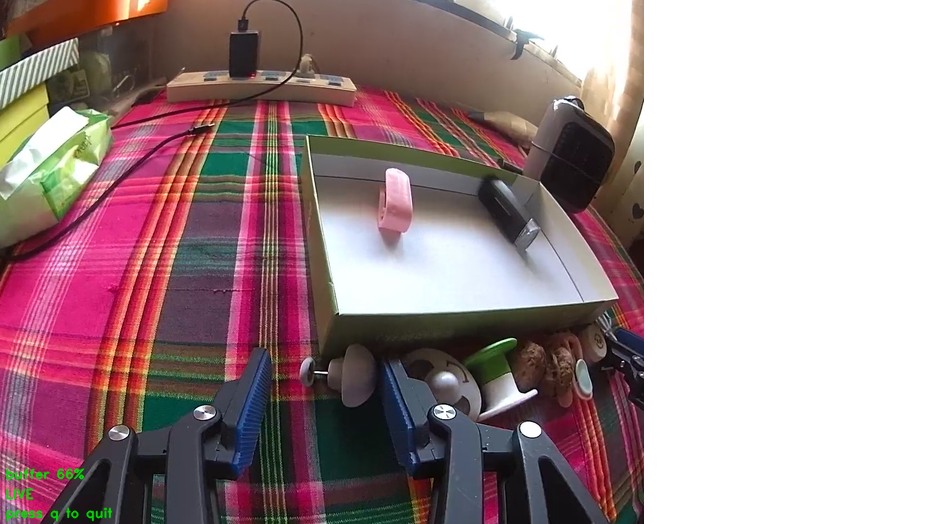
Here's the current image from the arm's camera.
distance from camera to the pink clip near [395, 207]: 179 millimeters.
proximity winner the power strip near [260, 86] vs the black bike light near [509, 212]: The black bike light.
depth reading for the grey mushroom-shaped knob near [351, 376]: 107 millimeters.
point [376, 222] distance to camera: 198 millimeters.
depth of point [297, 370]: 126 millimeters.
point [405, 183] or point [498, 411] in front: Point [498, 411].
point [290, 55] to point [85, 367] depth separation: 334 millimeters.
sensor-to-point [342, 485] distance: 94 millimeters.
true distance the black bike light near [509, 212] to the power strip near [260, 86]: 318 millimeters.
